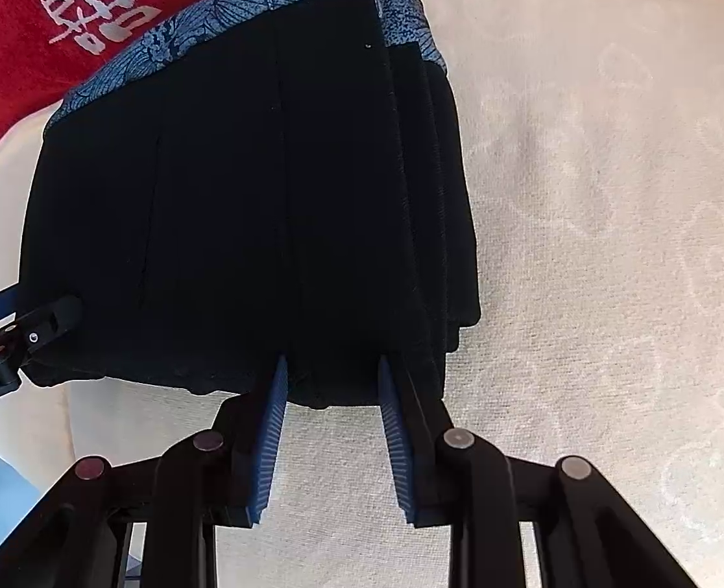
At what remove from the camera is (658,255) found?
12.2 centimetres

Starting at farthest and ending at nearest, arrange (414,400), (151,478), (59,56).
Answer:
(59,56) → (414,400) → (151,478)

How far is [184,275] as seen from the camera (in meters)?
0.145

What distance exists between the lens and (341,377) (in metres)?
0.128

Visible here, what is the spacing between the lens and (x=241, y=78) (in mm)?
142

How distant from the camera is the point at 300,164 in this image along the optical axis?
0.131 metres

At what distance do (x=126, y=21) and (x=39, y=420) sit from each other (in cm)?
35.2

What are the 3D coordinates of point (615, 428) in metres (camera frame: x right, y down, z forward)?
(0.095, 0.051, 0.121)

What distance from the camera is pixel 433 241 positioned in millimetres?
126

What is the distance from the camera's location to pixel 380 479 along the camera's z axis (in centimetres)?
15.8

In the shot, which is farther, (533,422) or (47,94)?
(47,94)

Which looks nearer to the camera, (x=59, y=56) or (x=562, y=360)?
(x=562, y=360)

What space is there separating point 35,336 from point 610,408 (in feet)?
0.812

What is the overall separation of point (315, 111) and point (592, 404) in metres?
0.146

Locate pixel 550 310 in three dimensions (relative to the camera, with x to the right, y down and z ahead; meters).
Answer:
(0.069, 0.007, 0.135)

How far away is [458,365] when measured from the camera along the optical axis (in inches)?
5.66

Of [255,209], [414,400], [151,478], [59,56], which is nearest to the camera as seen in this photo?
[151,478]

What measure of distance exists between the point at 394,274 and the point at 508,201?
0.060 m

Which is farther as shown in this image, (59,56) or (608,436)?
(59,56)

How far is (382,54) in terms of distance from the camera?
12.5 centimetres

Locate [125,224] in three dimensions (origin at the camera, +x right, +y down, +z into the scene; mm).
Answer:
(-110, -31, 161)

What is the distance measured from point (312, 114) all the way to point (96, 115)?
0.491 ft

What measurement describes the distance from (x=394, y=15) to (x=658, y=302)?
0.502ft
